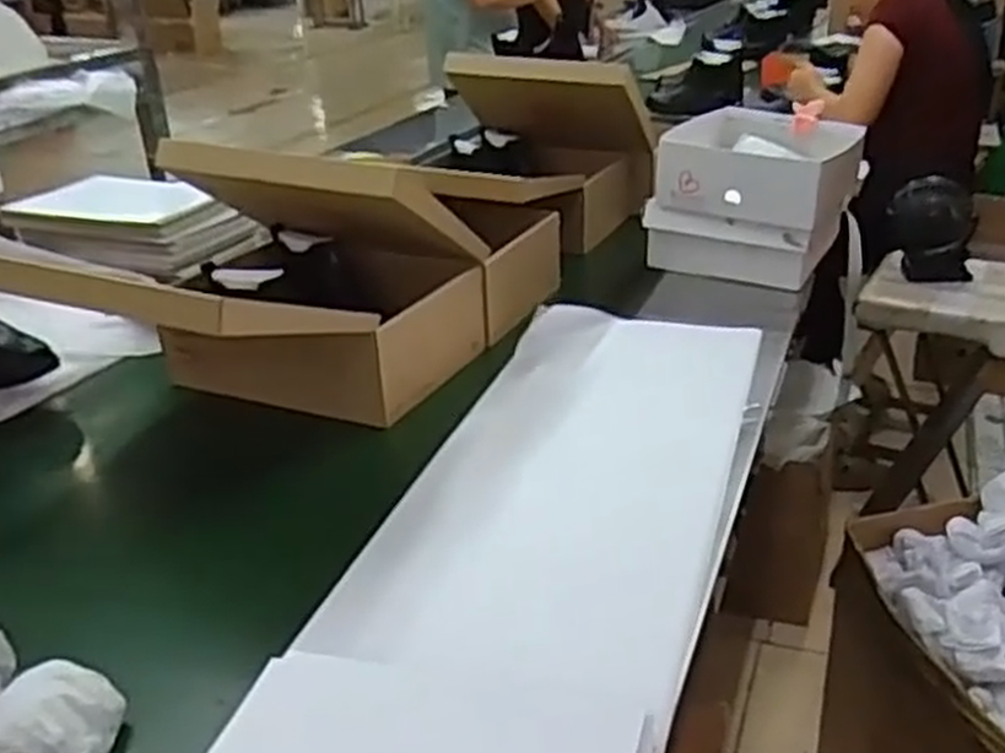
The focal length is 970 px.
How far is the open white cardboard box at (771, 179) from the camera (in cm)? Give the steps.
Edge pixels: (656, 147), (857, 180)
Physical size: about 33.4 cm
Size in the image = sqrt((857 - 656)^2 + (180 - 147)^2) = 204 px
Distance from the camera = focal length * physical size / size in the image = 970 * 33.4 / 204 = 158.8 cm
